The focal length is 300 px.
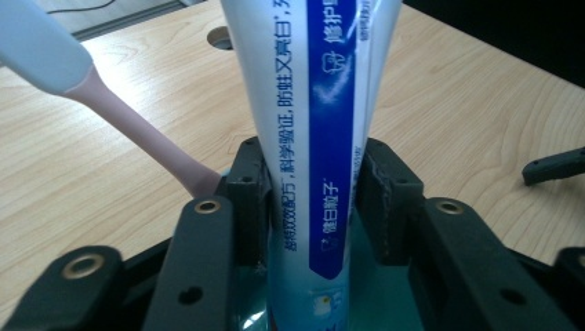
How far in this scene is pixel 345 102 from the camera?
0.08m

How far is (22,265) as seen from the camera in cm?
17.6

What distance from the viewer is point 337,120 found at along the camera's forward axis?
0.260ft

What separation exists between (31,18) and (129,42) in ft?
0.98

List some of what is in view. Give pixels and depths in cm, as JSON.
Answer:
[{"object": "toothbrush", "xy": [104, 97], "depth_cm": 6.8}]

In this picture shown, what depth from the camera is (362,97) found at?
0.257ft

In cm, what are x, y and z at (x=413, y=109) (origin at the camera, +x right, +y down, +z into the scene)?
(11.7, -5.4, 28.9)

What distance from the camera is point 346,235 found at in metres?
0.09

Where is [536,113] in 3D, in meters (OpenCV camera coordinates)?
(0.249, -0.053, 0.304)

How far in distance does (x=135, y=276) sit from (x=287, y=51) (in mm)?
62

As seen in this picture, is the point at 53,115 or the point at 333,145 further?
the point at 53,115

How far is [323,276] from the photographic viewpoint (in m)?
0.10

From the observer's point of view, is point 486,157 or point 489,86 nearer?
point 486,157

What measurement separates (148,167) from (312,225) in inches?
6.99

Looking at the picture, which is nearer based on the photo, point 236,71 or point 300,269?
point 300,269

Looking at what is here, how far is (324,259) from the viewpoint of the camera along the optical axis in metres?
0.09

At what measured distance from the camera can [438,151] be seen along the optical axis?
260mm

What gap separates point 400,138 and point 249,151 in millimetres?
202
